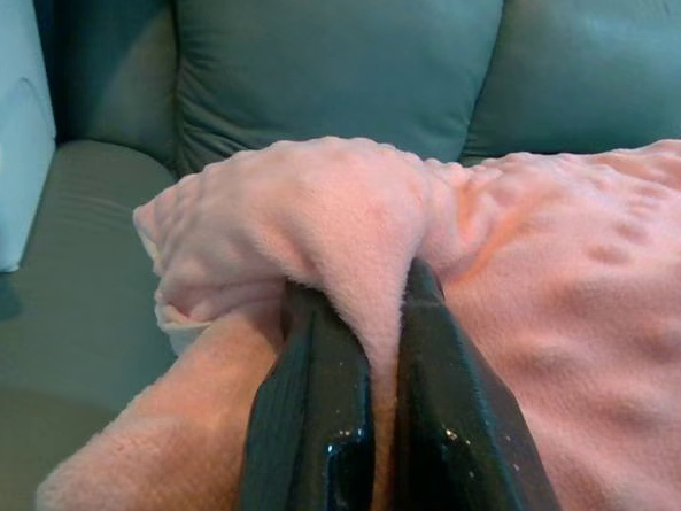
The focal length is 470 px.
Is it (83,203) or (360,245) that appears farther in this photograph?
(83,203)

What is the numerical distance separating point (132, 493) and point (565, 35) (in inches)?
40.79

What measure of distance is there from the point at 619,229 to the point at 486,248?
3.8 centimetres

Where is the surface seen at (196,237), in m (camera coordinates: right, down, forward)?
(-0.036, -0.005, 0.118)

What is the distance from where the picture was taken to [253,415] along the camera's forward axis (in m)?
0.064

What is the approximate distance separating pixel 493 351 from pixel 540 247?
3.5 cm

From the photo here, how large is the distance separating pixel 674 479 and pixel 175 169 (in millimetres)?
783

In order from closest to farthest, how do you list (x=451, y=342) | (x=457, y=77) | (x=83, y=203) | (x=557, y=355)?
(x=451, y=342)
(x=557, y=355)
(x=83, y=203)
(x=457, y=77)

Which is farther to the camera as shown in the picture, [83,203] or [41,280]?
[83,203]

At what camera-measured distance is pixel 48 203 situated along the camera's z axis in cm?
54.1

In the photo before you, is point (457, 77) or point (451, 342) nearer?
point (451, 342)

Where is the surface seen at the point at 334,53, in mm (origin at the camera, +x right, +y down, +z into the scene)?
(-9, -305, 700)

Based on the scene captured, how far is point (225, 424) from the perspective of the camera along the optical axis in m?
0.081

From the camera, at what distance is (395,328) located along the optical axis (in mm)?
70

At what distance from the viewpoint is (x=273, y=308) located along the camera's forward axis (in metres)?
0.102

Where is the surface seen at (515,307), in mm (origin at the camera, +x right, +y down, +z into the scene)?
(39, 11, 103)

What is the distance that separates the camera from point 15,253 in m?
0.430

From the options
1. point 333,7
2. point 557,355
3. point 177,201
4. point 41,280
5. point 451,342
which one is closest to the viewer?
point 451,342

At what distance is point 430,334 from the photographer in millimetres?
68

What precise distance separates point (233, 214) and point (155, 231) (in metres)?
0.074

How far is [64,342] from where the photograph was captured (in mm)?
398

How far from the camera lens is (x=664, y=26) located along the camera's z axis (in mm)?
948
